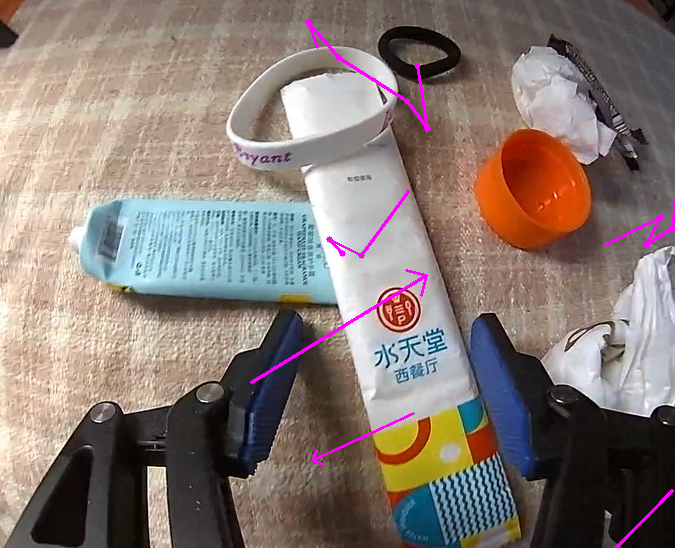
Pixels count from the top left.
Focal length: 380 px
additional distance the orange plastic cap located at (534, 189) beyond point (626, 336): 0.05m
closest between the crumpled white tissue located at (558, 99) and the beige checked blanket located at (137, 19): The crumpled white tissue
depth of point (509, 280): 0.14m
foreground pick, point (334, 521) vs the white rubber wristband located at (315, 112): Point (334, 521)
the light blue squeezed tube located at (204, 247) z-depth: 0.12m
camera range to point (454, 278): 0.13m
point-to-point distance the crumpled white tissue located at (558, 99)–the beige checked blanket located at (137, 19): 0.21m
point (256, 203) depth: 0.13m
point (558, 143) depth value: 0.13m
